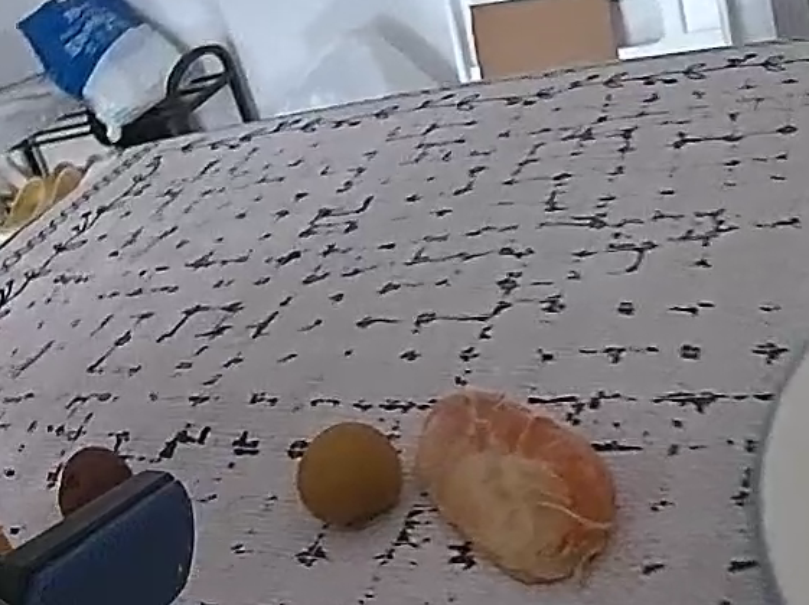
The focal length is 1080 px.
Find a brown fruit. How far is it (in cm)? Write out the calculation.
Position in the image: (351, 473)
Edges: (297, 474), (401, 474)
Span in the image = 401 − 297 = 104 px
Actual span ≈ 2.7 cm
Depth = focal length × actual span / span in the image = 1080 × 2.7 / 104 = 28.0 cm
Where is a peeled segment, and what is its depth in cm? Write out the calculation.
Position in the image: (511, 473)
Edges: (462, 533), (568, 427)
Span in the image = √((568 − 462)² + (533 − 427)²) = 150 px
Actual span ≈ 3.7 cm
Depth = focal length × actual span / span in the image = 1080 × 3.7 / 150 = 26.6 cm
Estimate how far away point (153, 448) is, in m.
0.321
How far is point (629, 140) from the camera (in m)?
0.445
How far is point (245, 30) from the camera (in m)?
1.992
